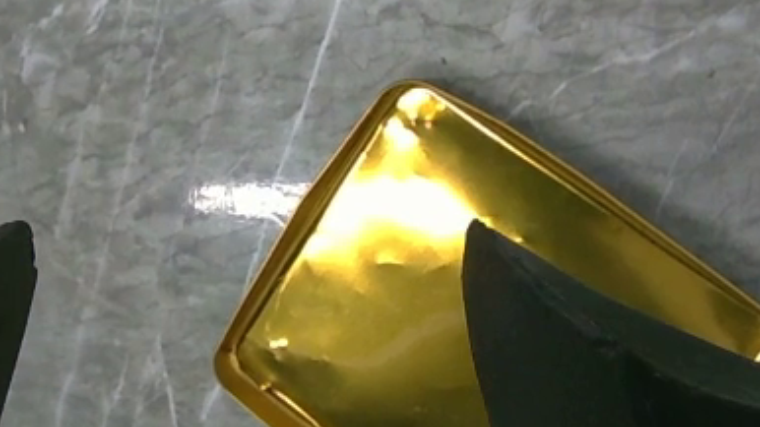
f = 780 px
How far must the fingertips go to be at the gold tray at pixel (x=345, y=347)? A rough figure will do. 21 cm
